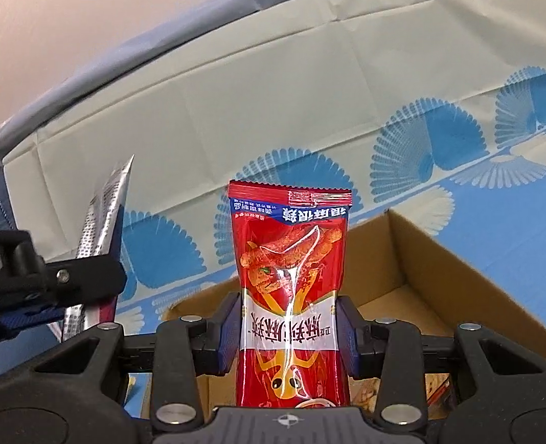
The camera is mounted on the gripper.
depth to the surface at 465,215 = 0.554 m.
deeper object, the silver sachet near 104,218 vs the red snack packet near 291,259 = The silver sachet.
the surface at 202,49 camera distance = 0.648 m.
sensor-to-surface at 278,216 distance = 0.156 m.
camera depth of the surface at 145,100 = 0.647 m.
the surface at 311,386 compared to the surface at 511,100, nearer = The surface at 311,386.
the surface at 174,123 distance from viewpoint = 0.654 m.
